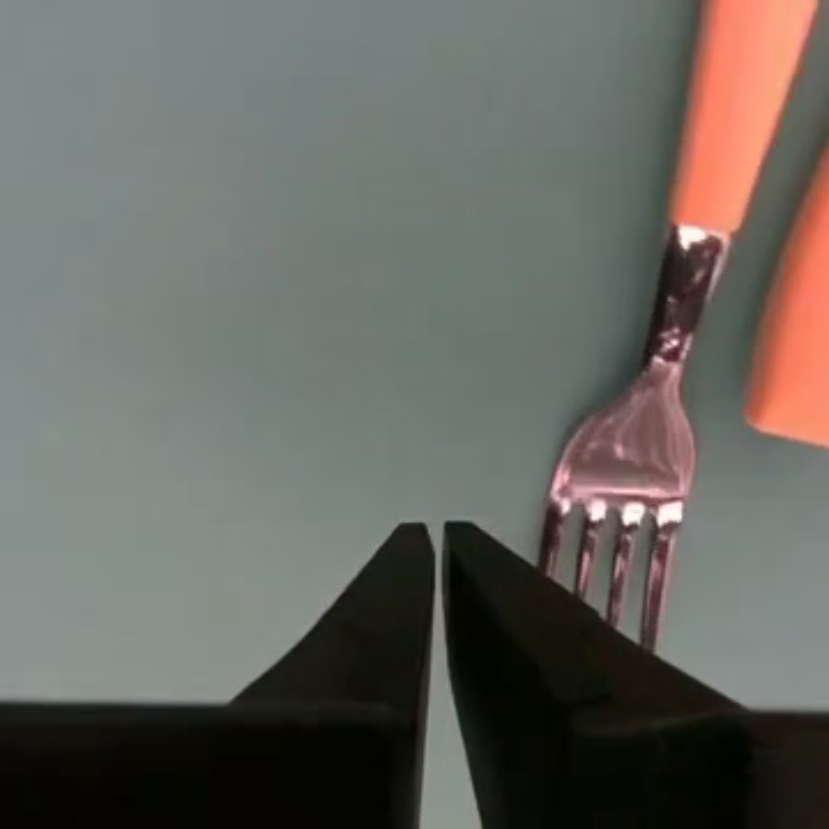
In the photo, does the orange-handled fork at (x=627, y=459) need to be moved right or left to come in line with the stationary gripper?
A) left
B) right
A

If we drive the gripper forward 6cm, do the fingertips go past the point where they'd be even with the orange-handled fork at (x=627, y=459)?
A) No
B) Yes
B

